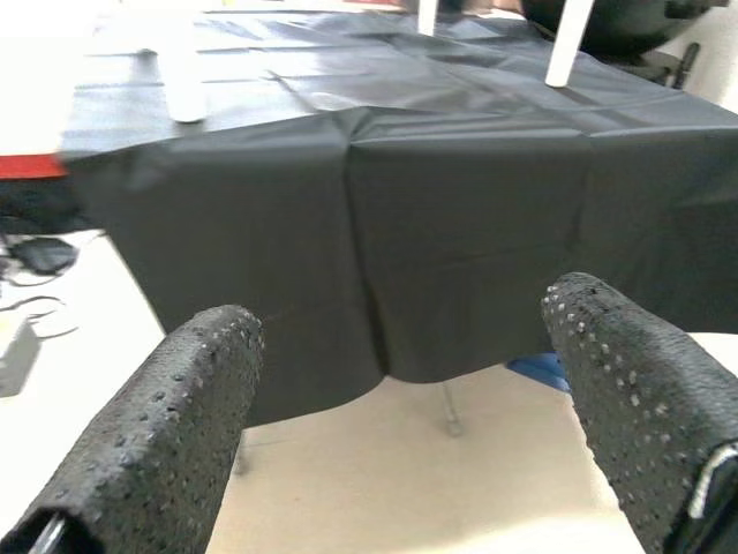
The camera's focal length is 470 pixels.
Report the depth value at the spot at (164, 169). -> The spot at (164, 169) is at a depth of 15.9 inches.
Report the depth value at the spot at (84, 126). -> The spot at (84, 126) is at a depth of 17.2 inches.
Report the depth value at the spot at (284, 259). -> The spot at (284, 259) is at a depth of 19.3 inches.
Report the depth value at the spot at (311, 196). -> The spot at (311, 196) is at a depth of 17.9 inches.
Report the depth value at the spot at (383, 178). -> The spot at (383, 178) is at a depth of 18.1 inches.
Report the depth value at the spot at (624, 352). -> The spot at (624, 352) is at a depth of 2.9 inches.
